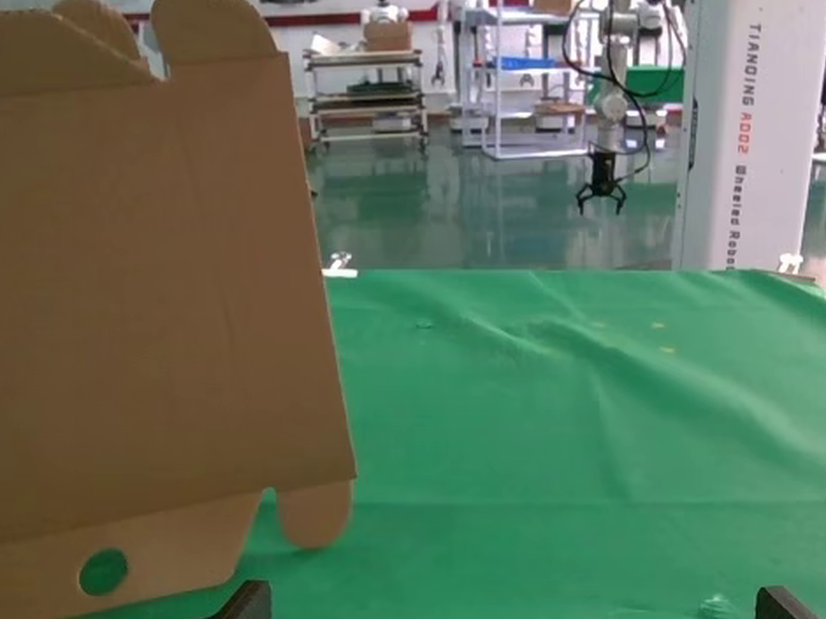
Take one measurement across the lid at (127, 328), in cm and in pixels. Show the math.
Physical size: about 28.4 cm
Endpoints: (109, 9), (144, 601)
Apparent size = sqrt((144 - 109)^2 + (601 - 9)^2) = 593 px
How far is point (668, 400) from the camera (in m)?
0.50
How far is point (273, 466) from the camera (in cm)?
34.2
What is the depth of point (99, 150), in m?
0.28
